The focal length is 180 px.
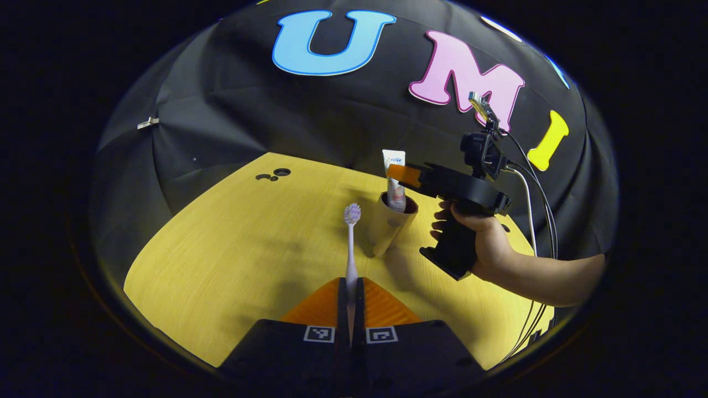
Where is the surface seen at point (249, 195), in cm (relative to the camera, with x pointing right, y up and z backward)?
(-25.6, 2.0, -38.4)

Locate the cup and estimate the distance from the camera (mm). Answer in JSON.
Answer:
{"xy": [390, 224], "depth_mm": 275}

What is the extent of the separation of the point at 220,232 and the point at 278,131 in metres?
0.402

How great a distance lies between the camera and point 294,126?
0.484 meters

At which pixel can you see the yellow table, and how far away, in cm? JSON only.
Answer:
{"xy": [232, 260], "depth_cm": 23.2}

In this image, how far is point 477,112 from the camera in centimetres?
35.1

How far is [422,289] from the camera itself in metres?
0.265

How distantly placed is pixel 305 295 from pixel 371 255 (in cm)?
15.1

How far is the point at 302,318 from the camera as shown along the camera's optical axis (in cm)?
7.6

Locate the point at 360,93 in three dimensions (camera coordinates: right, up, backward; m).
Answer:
(0.019, 0.330, -0.387)

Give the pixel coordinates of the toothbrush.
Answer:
(351, 243)

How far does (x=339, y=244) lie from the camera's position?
329mm

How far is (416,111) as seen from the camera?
403 mm

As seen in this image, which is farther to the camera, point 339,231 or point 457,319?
point 339,231

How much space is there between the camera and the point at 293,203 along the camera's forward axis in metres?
0.403

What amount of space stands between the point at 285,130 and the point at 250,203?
0.975 ft

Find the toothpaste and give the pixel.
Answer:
[395, 185]

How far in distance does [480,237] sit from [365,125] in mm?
443

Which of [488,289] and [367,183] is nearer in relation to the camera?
[488,289]

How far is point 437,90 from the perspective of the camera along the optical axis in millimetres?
339
